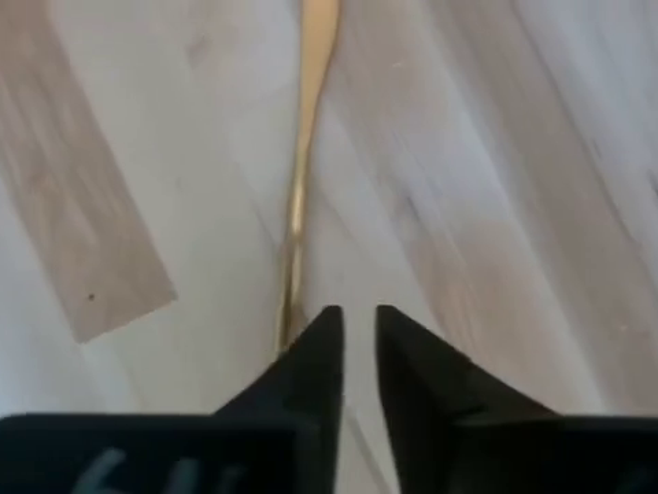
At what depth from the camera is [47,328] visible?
0.545ft

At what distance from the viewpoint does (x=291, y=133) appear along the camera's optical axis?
0.539ft

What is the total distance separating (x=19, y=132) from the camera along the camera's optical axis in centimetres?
17.0

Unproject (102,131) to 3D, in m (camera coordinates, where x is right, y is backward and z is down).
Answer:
(-0.088, -0.169, -0.045)

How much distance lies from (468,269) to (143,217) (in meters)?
0.124

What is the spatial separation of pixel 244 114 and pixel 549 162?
114 mm

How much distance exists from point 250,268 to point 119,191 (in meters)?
0.059

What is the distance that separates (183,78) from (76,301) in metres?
0.095

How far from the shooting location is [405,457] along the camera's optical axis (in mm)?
81

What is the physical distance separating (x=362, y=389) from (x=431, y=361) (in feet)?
0.326

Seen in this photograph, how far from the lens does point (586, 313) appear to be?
0.165 meters

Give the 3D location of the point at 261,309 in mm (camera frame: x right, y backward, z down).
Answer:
(-25, -164, 23)

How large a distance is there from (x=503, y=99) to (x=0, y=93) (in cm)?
19.5

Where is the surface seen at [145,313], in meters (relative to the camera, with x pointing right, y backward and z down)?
(-0.069, -0.165, 0.025)

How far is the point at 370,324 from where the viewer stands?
167 mm

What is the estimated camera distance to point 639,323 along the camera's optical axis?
165 millimetres

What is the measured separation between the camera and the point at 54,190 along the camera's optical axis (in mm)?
167

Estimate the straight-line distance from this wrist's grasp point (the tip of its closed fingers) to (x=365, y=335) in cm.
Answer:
5.9

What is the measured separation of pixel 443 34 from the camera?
0.163 meters

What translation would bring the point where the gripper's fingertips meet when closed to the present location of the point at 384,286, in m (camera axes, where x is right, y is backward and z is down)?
(0.013, -0.058, -0.004)

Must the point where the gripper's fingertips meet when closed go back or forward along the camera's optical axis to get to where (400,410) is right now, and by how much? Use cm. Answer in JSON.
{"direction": "back", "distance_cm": 2.7}

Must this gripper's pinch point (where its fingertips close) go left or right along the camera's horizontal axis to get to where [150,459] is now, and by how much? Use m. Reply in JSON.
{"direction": "left", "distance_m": 0.022}
